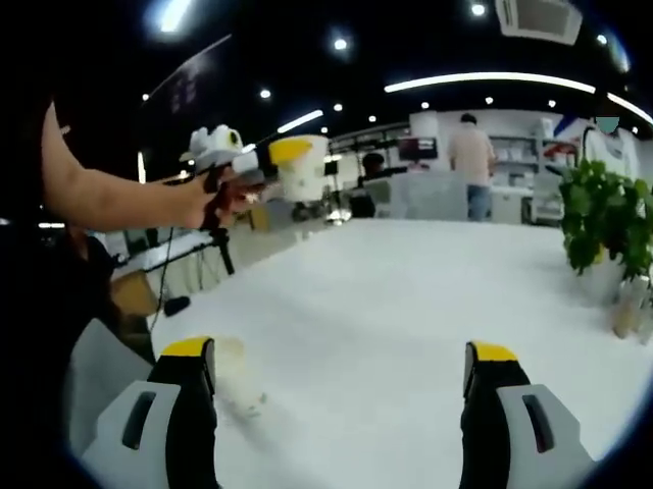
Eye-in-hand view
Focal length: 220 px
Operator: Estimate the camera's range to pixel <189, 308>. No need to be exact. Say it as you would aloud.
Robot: Fifty centimetres.
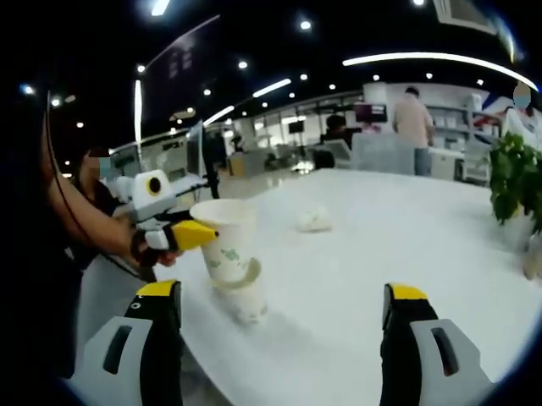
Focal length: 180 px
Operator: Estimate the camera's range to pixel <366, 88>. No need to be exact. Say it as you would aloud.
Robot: Three hundred eighty-five centimetres.
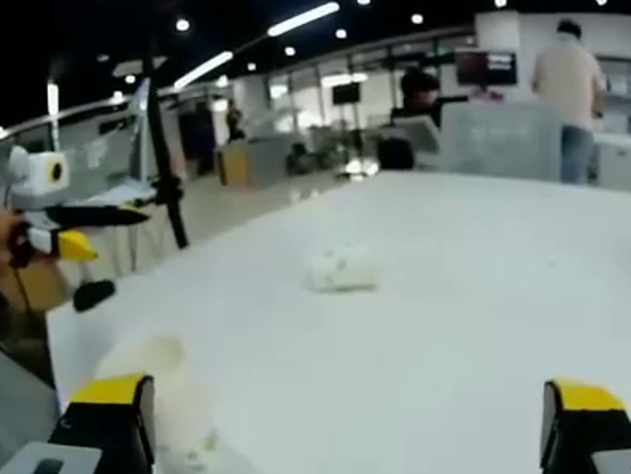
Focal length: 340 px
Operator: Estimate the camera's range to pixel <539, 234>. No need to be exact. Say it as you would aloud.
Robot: Fifty-two centimetres.
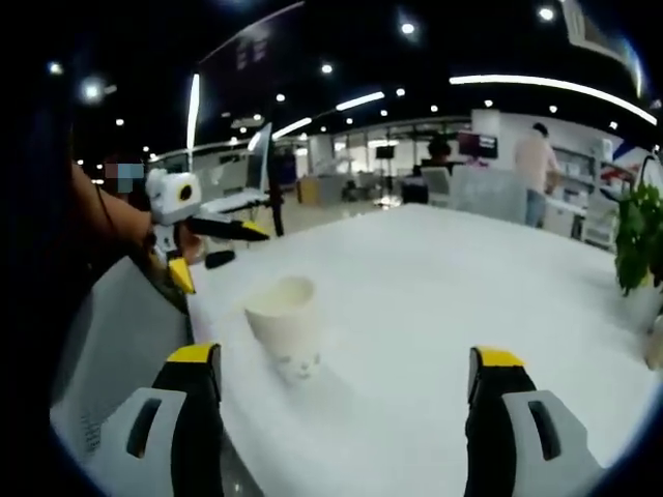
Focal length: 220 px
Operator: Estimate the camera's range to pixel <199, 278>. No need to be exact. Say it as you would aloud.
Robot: Forty-seven centimetres.
